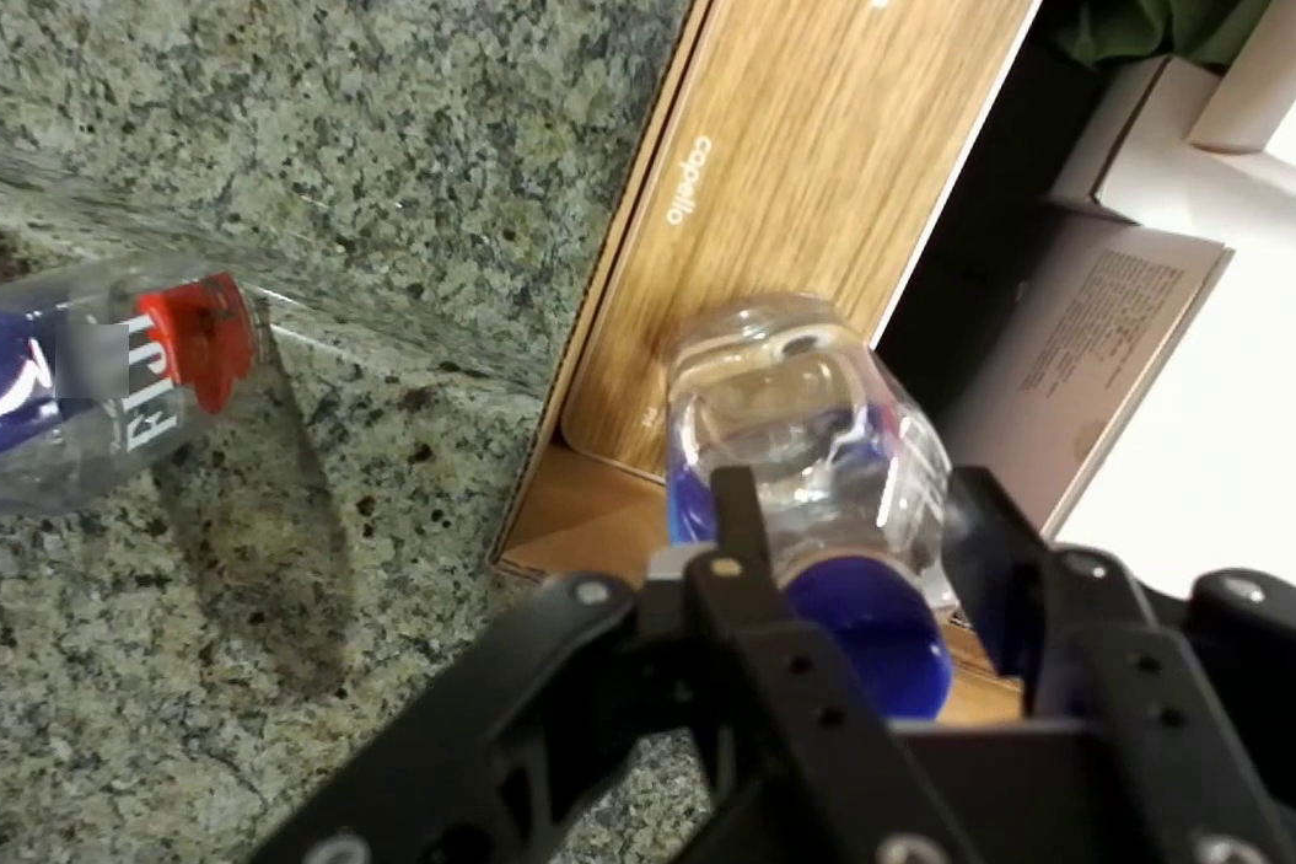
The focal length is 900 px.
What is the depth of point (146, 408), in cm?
27.5
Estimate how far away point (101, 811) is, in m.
0.44
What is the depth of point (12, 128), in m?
0.44
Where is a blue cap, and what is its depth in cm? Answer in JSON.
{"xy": [851, 594], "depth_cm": 16.4}
